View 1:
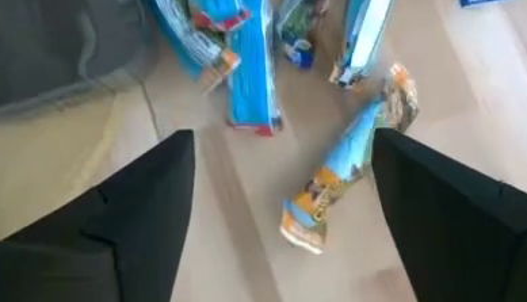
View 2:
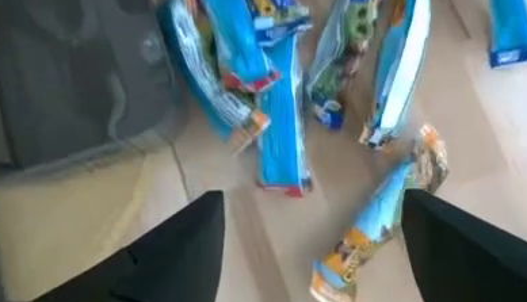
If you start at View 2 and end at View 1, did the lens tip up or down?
down
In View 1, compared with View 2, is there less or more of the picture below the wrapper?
more
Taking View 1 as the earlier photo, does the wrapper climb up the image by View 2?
no
